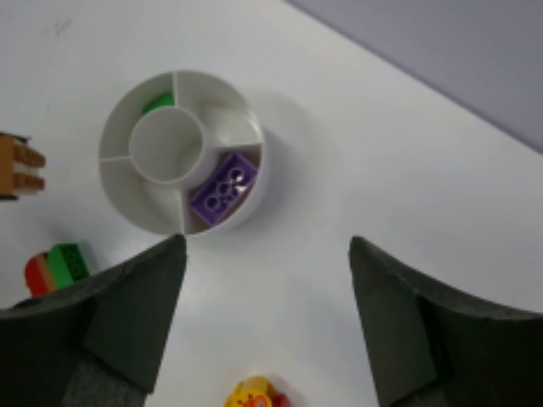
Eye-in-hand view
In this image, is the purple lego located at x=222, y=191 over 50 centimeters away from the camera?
no

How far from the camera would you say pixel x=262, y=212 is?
Looks like 37.0 centimeters.

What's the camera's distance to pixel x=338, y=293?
Roughly 35.6 centimeters from the viewpoint.

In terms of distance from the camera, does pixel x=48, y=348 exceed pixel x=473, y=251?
no

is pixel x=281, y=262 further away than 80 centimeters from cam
no

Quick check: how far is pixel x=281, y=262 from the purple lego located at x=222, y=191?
Looks like 11.3 centimeters.

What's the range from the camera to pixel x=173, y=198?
Its depth is about 36.3 centimeters.

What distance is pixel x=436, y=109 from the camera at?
Approximately 36.5 centimeters.

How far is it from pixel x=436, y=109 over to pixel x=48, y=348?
Somewhere around 39.4 centimeters.

